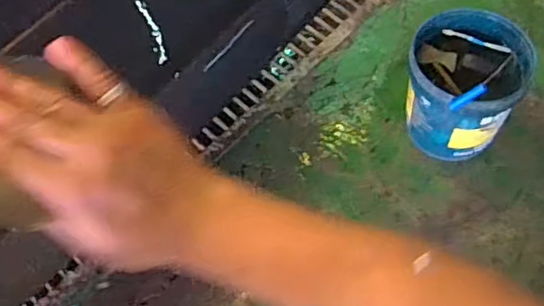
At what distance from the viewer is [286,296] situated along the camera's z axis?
15.14 inches

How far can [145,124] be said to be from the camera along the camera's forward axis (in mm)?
386

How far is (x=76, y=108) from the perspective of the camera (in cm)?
37.4

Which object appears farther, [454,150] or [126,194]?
[454,150]

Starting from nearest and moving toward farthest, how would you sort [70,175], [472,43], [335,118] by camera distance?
[70,175], [472,43], [335,118]

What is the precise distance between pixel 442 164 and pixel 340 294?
1.34 meters

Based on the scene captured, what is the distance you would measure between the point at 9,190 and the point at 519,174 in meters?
1.49

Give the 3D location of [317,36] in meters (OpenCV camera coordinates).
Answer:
(0.157, -0.395, 1.980)

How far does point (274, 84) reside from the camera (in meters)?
1.94

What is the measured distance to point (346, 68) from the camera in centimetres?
189.4

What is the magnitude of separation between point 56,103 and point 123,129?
44 millimetres

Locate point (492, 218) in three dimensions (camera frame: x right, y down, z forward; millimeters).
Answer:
(609, 182, 1580)

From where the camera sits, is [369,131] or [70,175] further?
[369,131]

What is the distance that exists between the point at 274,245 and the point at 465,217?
136.5cm

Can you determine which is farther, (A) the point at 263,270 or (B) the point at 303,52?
(B) the point at 303,52

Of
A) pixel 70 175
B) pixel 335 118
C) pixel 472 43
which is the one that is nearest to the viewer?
pixel 70 175

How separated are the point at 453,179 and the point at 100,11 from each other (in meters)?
1.39

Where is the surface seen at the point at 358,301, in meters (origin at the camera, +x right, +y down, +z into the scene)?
(0.057, 0.098, 0.382)

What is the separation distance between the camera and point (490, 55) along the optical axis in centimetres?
149.5

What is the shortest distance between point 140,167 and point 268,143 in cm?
146.3

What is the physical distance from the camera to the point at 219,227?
0.38 metres

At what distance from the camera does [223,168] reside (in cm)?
177.4

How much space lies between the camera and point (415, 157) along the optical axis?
1.72 meters
